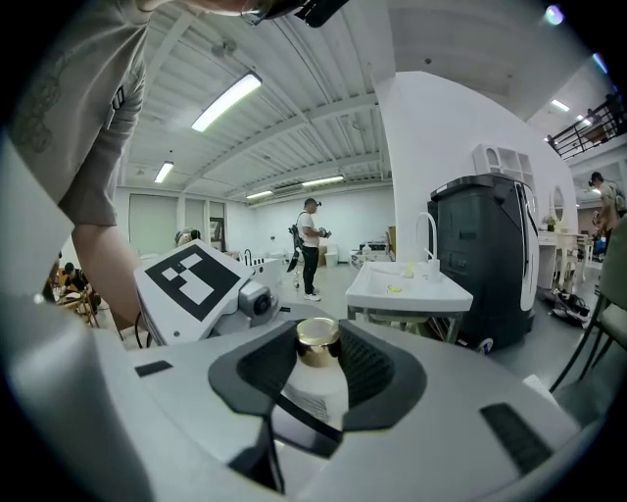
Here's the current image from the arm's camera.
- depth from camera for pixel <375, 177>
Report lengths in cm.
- 407.9cm
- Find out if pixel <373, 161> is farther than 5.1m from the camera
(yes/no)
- No
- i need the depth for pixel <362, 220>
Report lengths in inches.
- 177.7in
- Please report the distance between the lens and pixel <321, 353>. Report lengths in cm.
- 9.2cm
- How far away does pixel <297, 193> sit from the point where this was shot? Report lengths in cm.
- 480.2cm
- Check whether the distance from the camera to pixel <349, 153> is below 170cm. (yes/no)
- No
